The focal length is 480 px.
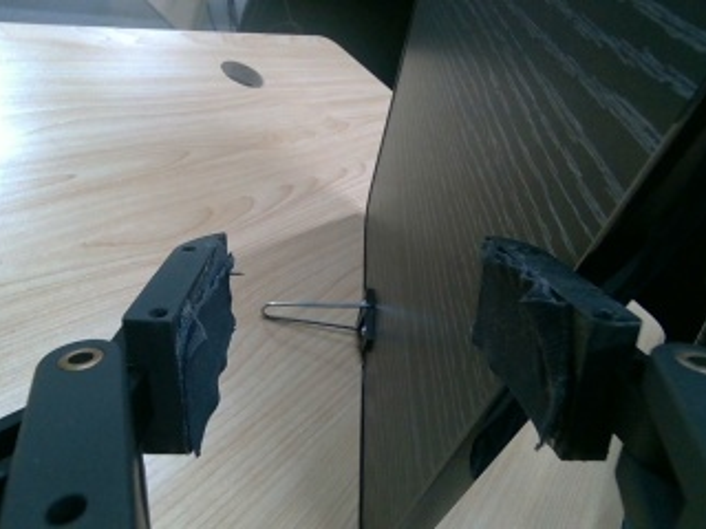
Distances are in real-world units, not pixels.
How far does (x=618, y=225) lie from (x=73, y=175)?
0.32 metres

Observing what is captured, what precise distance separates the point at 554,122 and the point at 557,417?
0.205ft

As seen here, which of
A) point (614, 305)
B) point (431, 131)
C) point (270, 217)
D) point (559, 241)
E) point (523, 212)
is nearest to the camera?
point (614, 305)

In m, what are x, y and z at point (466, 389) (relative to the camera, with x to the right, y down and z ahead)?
(0.031, 0.035, 0.137)

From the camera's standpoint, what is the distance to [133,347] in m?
0.07

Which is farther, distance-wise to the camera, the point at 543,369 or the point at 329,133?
the point at 329,133

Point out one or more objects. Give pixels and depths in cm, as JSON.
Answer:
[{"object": "small binder clip", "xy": [367, 320], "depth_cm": 32.5}, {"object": "dark board", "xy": [521, 166], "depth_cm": 12.6}]

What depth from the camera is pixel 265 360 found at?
28.4 cm

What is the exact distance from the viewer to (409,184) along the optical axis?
0.895ft

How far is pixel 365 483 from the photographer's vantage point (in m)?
0.25

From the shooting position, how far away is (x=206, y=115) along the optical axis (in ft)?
1.39

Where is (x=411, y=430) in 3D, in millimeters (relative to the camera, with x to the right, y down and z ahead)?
(23, 66, 193)

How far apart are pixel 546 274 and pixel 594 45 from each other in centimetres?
4.7

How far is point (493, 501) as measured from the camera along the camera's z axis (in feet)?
0.99

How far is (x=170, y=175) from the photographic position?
13.72 inches

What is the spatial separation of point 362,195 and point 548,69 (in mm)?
349

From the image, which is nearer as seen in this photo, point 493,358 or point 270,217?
point 493,358

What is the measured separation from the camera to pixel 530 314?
8.2 centimetres
